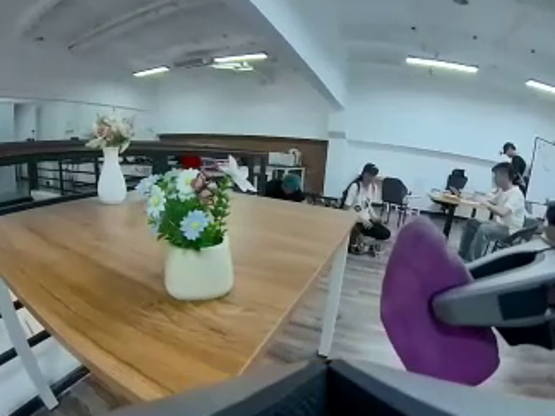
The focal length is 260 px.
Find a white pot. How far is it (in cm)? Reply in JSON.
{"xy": [196, 276], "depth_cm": 32.1}
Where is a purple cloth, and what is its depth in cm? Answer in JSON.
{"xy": [461, 355], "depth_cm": 16.7}
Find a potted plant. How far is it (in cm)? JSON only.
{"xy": [112, 132], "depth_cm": 70.3}
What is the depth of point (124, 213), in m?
0.706
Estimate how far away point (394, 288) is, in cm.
19.7
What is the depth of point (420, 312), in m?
0.185
